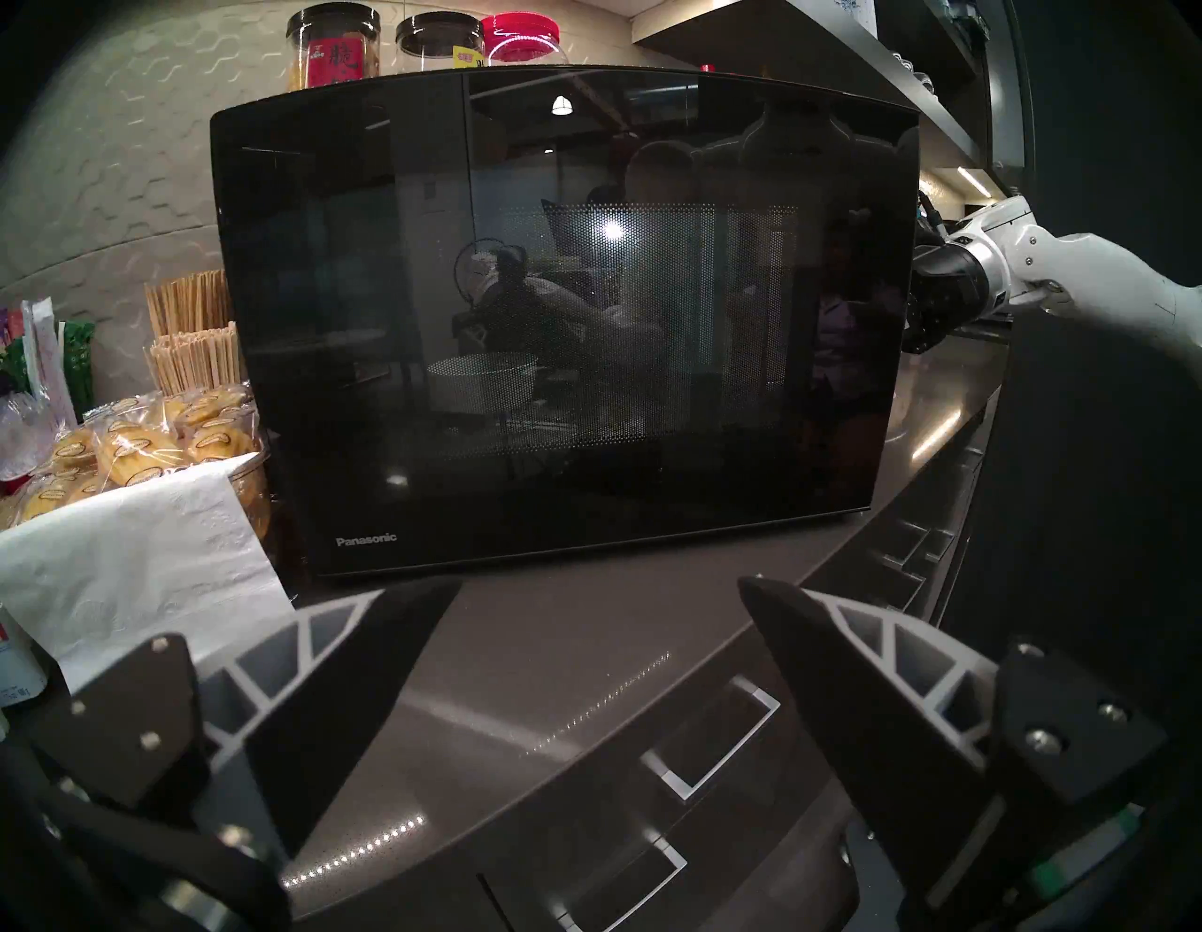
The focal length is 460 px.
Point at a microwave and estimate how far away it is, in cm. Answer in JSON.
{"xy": [548, 308], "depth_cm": 26.8}
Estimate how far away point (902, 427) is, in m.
0.575
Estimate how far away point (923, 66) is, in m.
1.242
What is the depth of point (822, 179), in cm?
25.8
